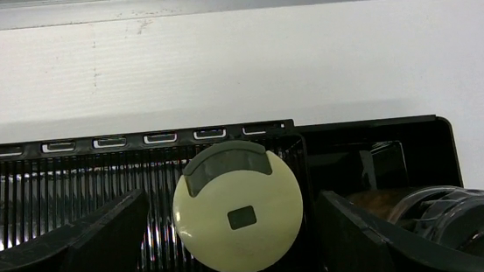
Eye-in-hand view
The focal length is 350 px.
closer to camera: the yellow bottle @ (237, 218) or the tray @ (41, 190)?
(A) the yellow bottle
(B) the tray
A
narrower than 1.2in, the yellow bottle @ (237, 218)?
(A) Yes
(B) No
B
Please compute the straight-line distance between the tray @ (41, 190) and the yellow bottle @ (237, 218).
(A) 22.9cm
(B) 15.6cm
B
